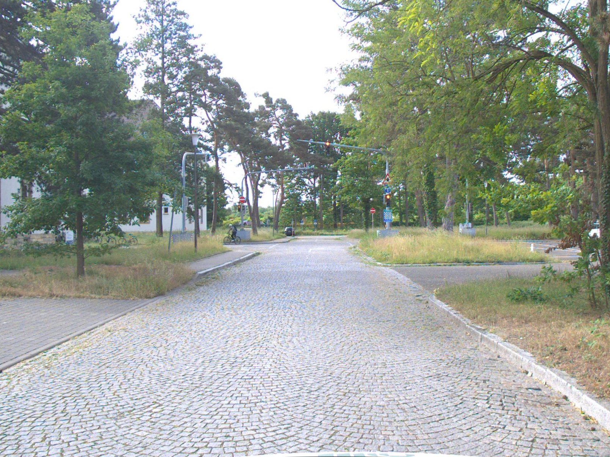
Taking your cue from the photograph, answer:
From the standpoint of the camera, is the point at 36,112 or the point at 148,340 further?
the point at 36,112

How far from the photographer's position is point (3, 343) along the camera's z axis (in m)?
9.02

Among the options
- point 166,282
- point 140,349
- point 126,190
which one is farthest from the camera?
point 126,190

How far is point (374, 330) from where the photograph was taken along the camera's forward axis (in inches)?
352

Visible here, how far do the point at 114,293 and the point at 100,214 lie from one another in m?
2.55

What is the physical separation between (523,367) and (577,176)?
3.55 m

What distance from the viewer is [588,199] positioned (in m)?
9.40

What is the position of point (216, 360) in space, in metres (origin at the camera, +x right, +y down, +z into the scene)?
(-1.02, 1.45, 7.17)

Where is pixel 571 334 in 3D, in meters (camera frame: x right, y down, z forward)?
(3.11, 1.18, 7.06)

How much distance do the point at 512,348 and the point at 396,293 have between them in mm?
6632

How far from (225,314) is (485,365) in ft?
17.6

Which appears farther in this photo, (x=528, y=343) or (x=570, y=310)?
(x=570, y=310)

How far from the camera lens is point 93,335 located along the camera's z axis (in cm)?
973

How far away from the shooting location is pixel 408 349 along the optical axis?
768cm

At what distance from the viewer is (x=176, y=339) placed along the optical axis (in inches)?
343

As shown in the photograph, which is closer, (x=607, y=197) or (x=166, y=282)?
(x=607, y=197)

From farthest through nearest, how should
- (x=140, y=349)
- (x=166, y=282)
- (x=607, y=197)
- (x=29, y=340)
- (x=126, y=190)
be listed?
(x=126, y=190) > (x=166, y=282) > (x=607, y=197) > (x=29, y=340) > (x=140, y=349)

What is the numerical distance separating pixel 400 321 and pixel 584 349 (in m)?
3.65

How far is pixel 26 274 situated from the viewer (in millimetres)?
18335

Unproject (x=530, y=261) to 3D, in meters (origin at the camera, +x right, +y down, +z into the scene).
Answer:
(8.78, 1.21, 23.63)

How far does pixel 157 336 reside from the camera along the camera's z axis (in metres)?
9.04

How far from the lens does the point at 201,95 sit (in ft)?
223

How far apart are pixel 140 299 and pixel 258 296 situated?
279 cm
